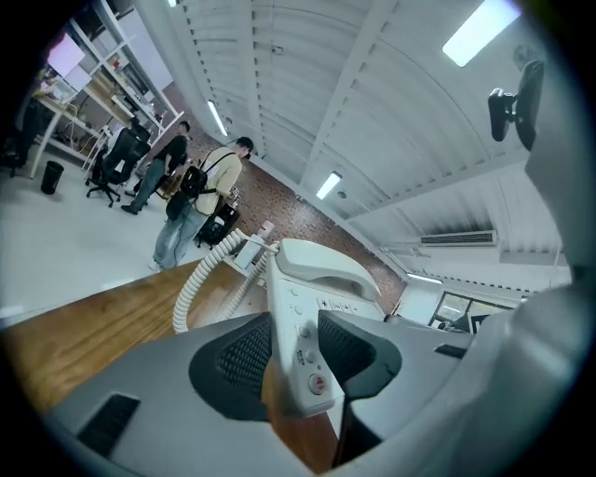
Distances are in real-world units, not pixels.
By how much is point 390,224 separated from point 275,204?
2.792 metres

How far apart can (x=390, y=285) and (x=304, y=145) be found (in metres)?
4.568

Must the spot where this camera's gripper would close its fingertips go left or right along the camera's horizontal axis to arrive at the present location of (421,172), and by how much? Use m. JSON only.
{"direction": "right", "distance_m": 1.621}

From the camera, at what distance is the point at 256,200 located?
11.347 feet

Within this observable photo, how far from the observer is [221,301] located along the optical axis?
463 mm

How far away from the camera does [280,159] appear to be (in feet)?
10.983

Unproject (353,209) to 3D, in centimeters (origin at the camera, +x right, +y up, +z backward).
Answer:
(141.3, 67.7, -333.7)

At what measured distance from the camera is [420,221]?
2086 mm

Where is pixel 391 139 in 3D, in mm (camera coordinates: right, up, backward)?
(1147, 1177, -1307)

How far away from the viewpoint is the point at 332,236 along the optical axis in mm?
3672

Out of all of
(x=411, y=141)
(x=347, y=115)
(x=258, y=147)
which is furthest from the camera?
(x=258, y=147)

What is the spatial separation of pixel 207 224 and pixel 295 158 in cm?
231.0

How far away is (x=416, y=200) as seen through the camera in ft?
5.905

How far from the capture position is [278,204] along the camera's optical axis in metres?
3.535

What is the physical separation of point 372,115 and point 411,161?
0.762m

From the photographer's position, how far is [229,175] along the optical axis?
3.564ft

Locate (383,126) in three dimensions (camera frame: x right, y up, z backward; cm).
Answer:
(100.7, 128.6, -123.2)

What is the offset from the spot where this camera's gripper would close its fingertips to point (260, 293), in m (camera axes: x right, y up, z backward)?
(-0.219, -0.280, -0.649)

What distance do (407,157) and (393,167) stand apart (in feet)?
0.898

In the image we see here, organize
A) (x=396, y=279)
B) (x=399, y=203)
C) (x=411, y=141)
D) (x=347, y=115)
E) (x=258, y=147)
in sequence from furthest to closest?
(x=396, y=279) → (x=258, y=147) → (x=399, y=203) → (x=347, y=115) → (x=411, y=141)

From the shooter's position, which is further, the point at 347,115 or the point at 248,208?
the point at 248,208

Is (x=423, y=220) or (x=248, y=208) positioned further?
(x=248, y=208)

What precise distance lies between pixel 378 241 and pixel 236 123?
16.423 ft

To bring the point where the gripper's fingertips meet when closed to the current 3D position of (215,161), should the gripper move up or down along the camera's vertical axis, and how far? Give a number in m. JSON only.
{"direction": "up", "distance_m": 0.695}

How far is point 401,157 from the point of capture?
1425 millimetres

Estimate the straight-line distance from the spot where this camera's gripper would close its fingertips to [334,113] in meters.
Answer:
2.095

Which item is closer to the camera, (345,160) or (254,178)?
(345,160)
